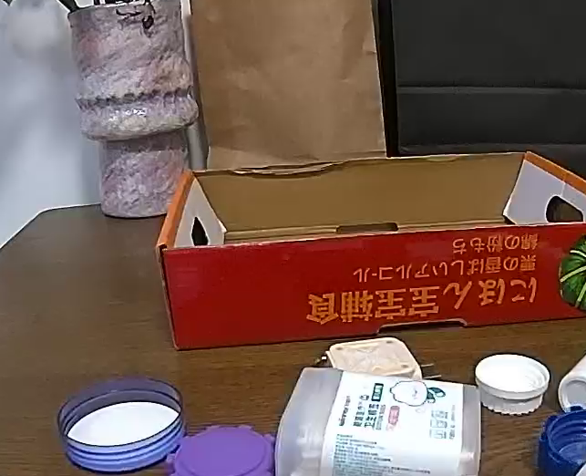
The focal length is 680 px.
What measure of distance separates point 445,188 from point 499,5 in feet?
0.73

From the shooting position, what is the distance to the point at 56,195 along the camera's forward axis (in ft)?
2.80

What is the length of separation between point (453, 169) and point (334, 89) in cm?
17.9

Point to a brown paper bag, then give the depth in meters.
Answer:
(287,65), 0.743 meters

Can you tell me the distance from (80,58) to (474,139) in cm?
43.1

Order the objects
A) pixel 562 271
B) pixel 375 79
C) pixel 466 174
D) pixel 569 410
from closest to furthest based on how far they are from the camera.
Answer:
pixel 569 410
pixel 562 271
pixel 466 174
pixel 375 79

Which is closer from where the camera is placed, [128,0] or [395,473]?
[395,473]

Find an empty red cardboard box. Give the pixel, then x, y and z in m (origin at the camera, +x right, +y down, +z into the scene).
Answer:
[401, 293], at (0.069, 0.034, 0.426)

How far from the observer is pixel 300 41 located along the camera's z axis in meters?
0.74

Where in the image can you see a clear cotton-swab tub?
(378, 443)

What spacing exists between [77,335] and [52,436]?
0.426 ft

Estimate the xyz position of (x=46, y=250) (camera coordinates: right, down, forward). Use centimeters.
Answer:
(-24.8, 0.9, 65.9)

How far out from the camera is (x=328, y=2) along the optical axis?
0.73 metres

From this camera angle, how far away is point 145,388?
36.2 centimetres

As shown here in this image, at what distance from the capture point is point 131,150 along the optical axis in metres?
0.72

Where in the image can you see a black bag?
(497, 37)

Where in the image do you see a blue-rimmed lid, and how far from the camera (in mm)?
(120,422), 344 mm

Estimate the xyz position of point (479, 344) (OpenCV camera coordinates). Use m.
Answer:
(0.119, 0.065, 0.417)

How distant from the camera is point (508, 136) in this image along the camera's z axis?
2.356 ft

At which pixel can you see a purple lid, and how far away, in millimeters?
[221, 470], 282 millimeters

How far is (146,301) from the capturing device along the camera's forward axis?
517 millimetres

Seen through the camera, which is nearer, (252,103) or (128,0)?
(128,0)

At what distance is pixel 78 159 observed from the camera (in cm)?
83.9
